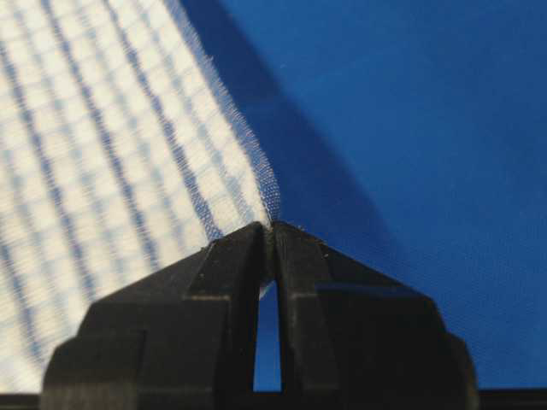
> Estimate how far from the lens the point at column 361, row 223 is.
0.227 metres
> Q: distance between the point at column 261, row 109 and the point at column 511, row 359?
0.142 metres
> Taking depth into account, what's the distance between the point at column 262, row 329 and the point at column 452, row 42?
0.159 metres
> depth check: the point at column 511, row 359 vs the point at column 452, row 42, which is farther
The point at column 452, row 42
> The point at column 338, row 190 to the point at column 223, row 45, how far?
0.085 metres
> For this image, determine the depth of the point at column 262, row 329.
0.207 metres
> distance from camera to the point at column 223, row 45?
0.251 metres
